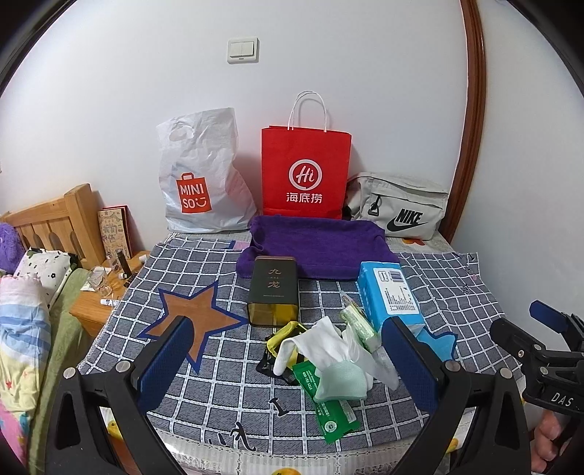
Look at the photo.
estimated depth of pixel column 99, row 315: 0.502m
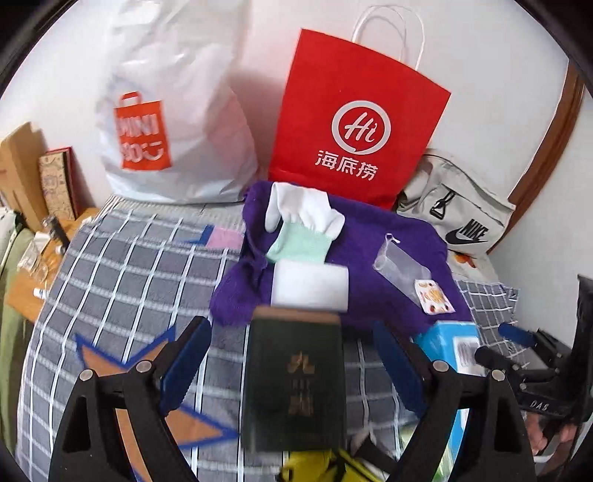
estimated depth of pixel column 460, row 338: 0.210m
